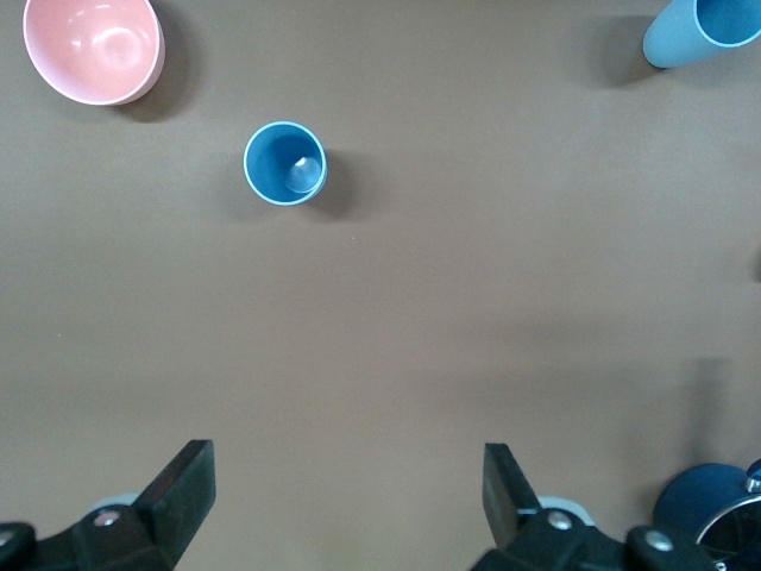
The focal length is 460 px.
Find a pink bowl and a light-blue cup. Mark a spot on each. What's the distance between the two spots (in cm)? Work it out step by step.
Pink bowl: pixel (96, 50), depth ≈ 50.0 cm
Light-blue cup: pixel (283, 157), depth ≈ 52.0 cm
Offset in the image plane ≈ 23.1 cm
Depth offset = 52.0 - 50.0 = 2.0 cm
Distance = √(offset in the image plane² + depth offset²) = √(23.1² + 2.0²) = 23.2 cm
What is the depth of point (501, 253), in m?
0.56
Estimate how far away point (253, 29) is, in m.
0.52
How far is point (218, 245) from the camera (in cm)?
55.4
